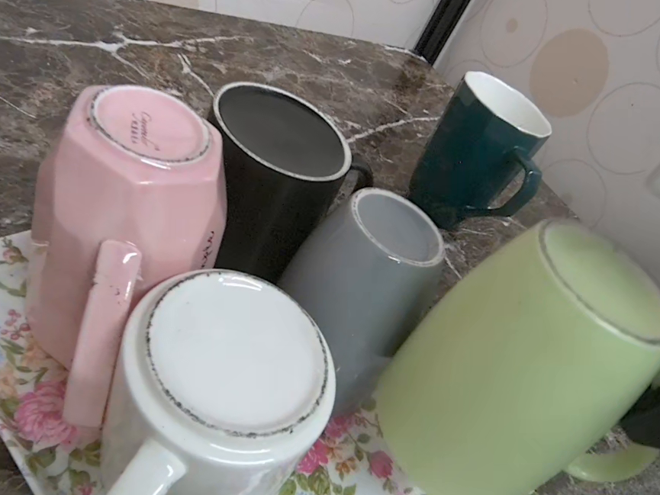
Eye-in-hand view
Which of the white mug at (223, 389) or the dark green mug at (493, 128) could a straight wire from the camera reach using the shorter length?
=> the white mug
Rebuilding this photo as paper cutout layers, should the black mug at (284, 150) be placed behind the dark green mug at (493, 128)?
=> no
Which way would you flick the dark green mug at (493, 128), right or left from the camera's view, to widen its gap to the black mug at (284, 150)?
=> right
To touch the white mug at (223, 389), would the camera have to travel farther than the black mug at (284, 150) is from it?
=> no
With x increasing rightward, is the step dx from the dark green mug at (493, 128) to the image centre positive?
=> no
If you read the image row by row starting at the top edge, which of the grey mug at (360, 274) or the black mug at (284, 150) comes up first?
=> the black mug
